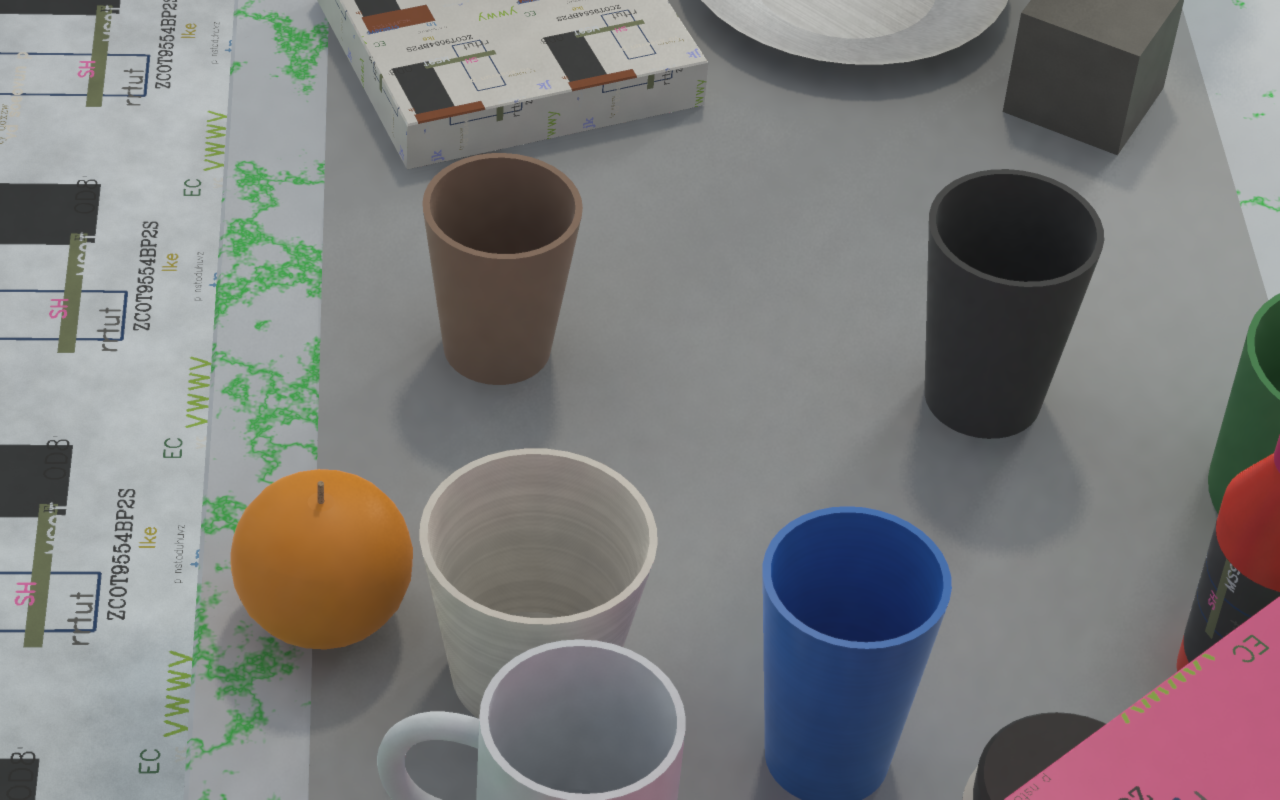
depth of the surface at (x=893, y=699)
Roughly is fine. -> About 4 ft.
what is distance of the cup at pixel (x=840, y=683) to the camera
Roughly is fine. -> About 4 ft.
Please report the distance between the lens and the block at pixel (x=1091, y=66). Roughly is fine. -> About 5 ft.
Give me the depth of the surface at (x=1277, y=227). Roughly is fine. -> About 5 ft.
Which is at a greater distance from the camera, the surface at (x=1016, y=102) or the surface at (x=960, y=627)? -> The surface at (x=1016, y=102).
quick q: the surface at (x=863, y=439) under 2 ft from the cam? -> Nope.
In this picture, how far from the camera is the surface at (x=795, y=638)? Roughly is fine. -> About 4 ft.
